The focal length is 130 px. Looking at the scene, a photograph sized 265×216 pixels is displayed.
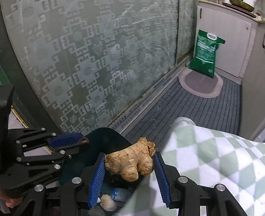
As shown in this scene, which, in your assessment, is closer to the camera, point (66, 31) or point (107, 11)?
point (66, 31)

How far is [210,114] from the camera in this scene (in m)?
0.764

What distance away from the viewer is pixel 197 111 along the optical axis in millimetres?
790

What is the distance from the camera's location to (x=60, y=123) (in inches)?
14.53

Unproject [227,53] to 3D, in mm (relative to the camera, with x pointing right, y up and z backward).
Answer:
(904, 547, -931)

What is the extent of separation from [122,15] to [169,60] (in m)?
0.545

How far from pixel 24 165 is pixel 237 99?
4.199ft

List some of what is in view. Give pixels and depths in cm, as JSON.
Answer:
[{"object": "striped mat", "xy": [194, 113], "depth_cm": 78.1}, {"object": "bin", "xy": [108, 135], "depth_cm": 39.7}]

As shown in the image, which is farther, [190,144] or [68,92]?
[68,92]

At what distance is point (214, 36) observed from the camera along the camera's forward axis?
914 millimetres

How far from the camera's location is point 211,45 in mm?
959

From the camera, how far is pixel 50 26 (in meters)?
0.221

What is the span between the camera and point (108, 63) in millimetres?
434

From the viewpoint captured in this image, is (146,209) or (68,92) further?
(68,92)

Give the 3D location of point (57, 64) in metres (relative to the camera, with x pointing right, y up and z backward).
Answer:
(-0.191, 0.117, -0.289)

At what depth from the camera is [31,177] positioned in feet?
0.306

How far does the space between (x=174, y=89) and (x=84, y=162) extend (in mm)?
795

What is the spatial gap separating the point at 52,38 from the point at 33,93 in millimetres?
144
